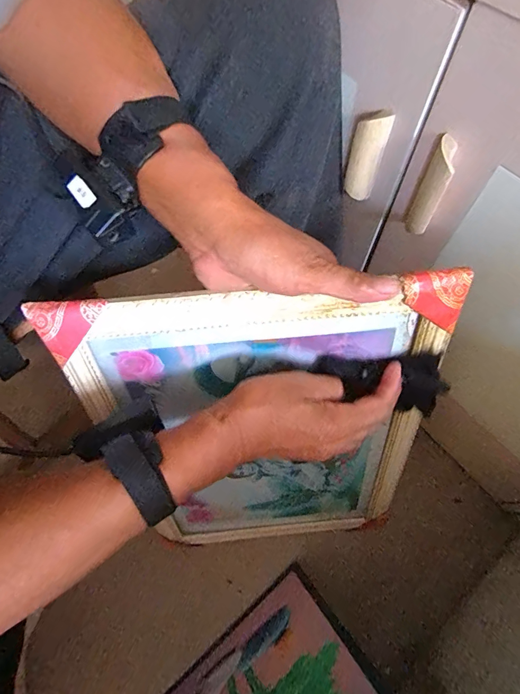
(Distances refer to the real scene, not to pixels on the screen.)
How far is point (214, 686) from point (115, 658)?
134mm

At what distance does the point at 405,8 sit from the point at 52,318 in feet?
1.148

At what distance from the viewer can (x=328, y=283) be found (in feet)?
0.890

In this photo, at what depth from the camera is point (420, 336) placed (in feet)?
1.129

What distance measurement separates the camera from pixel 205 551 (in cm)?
64.2

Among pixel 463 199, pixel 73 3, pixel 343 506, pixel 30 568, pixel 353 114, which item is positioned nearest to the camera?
pixel 30 568

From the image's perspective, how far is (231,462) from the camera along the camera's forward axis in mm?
295

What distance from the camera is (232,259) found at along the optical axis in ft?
0.861

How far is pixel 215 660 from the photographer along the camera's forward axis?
531 millimetres

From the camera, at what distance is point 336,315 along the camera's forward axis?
12.63 inches

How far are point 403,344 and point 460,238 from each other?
0.112 metres

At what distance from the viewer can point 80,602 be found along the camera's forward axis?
21.50 inches

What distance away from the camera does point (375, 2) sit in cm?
28.9

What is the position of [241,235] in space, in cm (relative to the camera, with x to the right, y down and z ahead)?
(-1.3, -7.5, 25.6)

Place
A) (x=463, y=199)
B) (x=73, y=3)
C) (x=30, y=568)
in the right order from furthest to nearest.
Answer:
(x=463, y=199), (x=73, y=3), (x=30, y=568)

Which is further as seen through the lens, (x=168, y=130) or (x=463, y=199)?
(x=463, y=199)

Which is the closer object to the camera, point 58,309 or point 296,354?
point 58,309

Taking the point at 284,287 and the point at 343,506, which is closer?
the point at 284,287

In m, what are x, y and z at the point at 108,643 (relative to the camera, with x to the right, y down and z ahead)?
(-0.203, 0.397, 0.510)

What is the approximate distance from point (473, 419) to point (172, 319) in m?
0.427

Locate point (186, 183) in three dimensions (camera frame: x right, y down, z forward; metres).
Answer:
(-0.049, -0.110, 0.256)

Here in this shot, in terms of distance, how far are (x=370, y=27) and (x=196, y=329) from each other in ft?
0.919

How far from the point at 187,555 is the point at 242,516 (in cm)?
14.8
